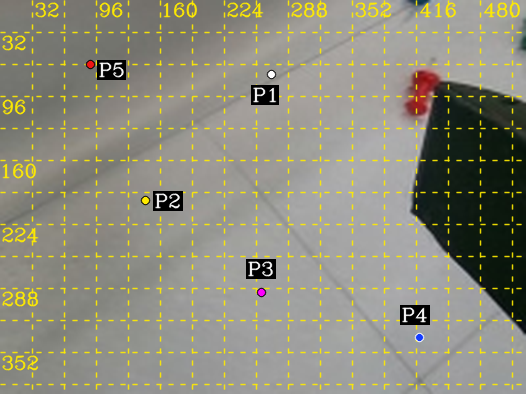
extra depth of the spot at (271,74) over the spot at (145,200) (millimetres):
30
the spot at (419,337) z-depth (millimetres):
156
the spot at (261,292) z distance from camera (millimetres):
153
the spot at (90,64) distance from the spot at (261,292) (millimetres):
91
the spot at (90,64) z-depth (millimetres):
177
